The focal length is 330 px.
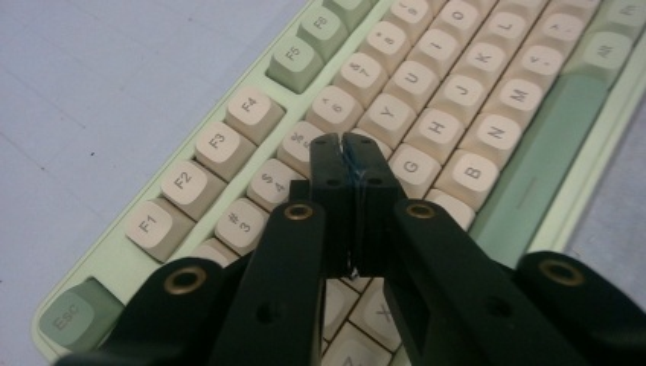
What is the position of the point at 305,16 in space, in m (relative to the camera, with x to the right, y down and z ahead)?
(-0.008, -0.071, 0.140)

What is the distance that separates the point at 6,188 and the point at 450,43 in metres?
0.234

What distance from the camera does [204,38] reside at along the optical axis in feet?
0.649

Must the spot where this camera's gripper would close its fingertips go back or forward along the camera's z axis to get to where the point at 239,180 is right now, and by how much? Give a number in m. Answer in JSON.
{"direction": "forward", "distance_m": 0.018}

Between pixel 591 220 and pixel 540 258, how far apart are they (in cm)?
9.5

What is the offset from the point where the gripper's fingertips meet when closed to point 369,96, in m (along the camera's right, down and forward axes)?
(0.014, -0.030, 0.024)

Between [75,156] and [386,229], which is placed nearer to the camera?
[386,229]

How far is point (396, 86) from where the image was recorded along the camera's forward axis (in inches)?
5.14

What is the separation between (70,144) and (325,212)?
17.7 centimetres

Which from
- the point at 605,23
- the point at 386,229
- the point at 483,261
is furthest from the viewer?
the point at 605,23

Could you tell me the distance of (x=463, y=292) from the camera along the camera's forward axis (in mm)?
55

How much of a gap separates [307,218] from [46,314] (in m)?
0.098

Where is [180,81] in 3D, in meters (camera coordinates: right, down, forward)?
(-0.082, -0.058, 0.188)

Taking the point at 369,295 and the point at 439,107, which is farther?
the point at 439,107

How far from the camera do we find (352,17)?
0.144m

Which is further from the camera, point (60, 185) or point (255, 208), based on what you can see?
point (60, 185)

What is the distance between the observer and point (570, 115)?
0.398ft

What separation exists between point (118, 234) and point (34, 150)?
0.358ft

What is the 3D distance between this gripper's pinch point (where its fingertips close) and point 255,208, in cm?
3.3

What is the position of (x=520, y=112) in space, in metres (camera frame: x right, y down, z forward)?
(0.074, -0.027, 0.123)

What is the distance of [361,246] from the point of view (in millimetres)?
87

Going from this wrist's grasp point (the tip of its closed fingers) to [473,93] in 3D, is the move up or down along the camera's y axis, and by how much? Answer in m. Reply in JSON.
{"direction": "up", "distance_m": 0.030}

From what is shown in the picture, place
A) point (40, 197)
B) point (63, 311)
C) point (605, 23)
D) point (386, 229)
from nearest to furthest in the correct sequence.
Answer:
1. point (386, 229)
2. point (63, 311)
3. point (605, 23)
4. point (40, 197)

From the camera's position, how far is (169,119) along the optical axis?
0.179m

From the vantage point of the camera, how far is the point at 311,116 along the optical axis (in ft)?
0.417

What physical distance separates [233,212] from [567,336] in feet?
0.315

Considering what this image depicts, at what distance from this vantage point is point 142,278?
0.119m
